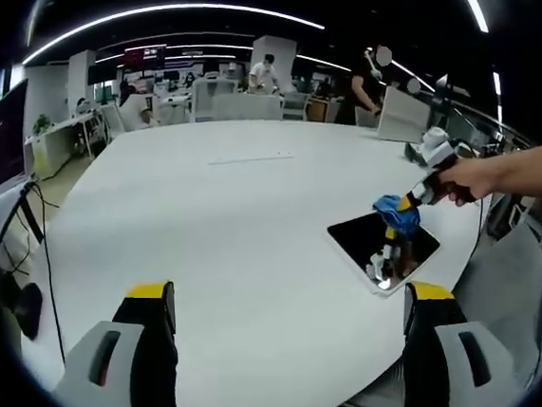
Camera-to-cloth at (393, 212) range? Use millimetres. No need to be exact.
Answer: 370 mm.
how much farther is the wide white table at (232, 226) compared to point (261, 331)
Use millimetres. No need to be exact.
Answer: I'd say 159 mm.
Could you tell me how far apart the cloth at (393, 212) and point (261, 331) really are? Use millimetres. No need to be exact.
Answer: Approximately 346 mm.
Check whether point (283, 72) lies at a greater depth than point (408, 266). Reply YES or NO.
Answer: YES
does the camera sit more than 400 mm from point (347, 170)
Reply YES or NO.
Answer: YES
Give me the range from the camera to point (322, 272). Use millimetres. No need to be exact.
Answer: It's about 283 mm away.
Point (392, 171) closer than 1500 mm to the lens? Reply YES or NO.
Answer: YES
